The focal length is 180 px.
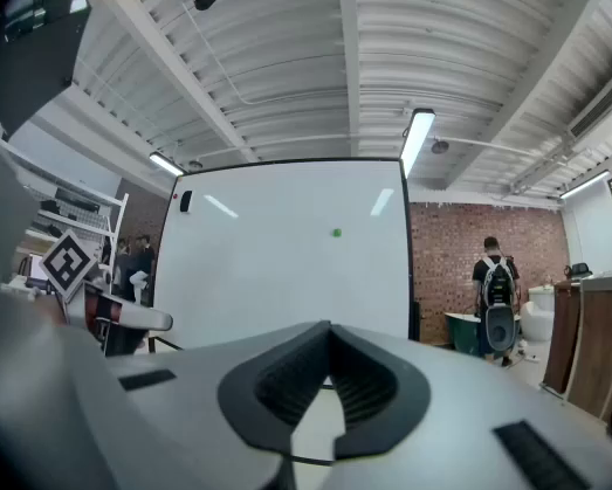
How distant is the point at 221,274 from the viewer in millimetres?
698

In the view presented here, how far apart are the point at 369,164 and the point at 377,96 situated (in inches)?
54.38

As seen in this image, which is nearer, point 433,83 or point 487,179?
point 433,83

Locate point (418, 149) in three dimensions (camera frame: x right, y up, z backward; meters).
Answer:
(1.139, 0.992, -1.438)

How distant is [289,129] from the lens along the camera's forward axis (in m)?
1.913

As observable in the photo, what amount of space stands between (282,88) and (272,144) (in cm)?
88.0

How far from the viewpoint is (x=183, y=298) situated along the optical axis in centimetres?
72.6

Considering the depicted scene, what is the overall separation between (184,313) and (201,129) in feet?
7.591

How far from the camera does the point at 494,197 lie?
2.174 m

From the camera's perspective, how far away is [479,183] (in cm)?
227.3

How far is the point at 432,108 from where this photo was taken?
1260mm

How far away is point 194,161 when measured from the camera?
2.443 metres

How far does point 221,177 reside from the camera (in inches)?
30.97

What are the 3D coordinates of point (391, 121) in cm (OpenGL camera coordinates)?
(93.9, 141.7, -158.1)

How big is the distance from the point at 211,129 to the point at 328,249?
2.392m

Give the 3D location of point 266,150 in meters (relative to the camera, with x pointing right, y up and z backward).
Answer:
(-0.594, 1.333, -2.314)

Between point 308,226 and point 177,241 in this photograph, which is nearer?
point 308,226

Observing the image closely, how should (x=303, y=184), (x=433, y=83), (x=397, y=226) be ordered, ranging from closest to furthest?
1. (x=397, y=226)
2. (x=303, y=184)
3. (x=433, y=83)

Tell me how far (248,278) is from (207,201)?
424 mm

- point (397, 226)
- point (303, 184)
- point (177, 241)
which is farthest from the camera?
point (177, 241)

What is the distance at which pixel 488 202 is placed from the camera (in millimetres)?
2214

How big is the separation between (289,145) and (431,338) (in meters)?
3.587

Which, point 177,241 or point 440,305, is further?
point 440,305
